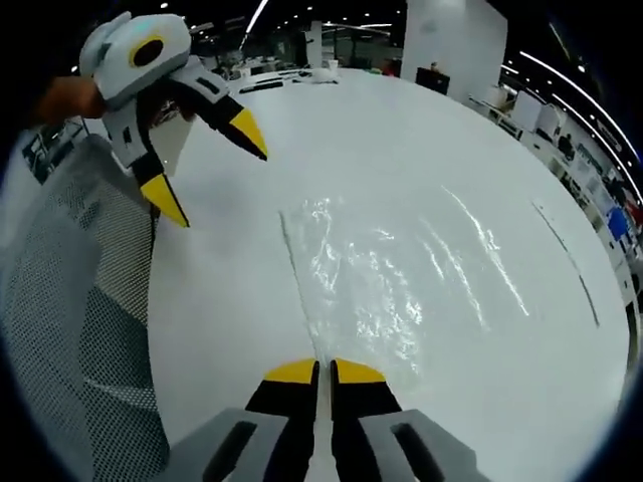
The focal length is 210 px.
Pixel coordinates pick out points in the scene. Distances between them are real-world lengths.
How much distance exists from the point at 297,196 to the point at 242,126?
91 millimetres

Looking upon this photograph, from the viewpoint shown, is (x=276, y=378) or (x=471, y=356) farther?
(x=471, y=356)

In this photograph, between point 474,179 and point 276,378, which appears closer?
point 276,378

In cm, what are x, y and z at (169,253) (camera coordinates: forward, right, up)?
(16.7, -14.9, 0.2)

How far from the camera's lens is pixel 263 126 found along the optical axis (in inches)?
12.88

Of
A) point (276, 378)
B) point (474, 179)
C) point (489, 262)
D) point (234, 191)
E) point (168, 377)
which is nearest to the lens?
point (276, 378)

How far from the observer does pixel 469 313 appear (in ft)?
0.455

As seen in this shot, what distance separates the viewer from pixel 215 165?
251 mm

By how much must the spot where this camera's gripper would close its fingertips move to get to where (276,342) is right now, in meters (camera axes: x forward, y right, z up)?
(0.002, -0.041, -0.003)

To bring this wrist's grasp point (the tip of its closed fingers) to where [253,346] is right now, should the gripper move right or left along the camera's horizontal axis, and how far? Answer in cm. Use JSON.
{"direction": "left", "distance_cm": 5.7}

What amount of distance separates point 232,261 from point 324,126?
0.288 metres

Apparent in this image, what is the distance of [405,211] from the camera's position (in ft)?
0.655

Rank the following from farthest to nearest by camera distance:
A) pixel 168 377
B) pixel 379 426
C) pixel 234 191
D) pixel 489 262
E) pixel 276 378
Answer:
pixel 234 191
pixel 489 262
pixel 168 377
pixel 276 378
pixel 379 426

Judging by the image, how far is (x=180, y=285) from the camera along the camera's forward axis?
15.0cm

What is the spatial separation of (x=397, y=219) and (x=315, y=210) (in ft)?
0.258

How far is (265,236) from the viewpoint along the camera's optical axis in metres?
0.179

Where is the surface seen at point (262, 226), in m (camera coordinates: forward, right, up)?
(0.185, -0.054, 0.026)

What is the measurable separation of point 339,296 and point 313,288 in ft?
0.062

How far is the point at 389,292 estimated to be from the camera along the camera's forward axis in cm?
15.1

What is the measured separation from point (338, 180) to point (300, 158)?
0.068m

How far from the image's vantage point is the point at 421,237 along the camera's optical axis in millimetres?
181

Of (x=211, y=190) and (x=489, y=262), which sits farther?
(x=211, y=190)

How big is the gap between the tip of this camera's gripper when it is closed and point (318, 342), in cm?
1.4

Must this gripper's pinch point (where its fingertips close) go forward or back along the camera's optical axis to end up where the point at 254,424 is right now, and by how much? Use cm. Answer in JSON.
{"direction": "back", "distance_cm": 8.0}

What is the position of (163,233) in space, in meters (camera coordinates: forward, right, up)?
(0.182, -0.172, 0.024)

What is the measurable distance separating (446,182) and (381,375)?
258 mm

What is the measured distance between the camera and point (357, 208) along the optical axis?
0.199 metres
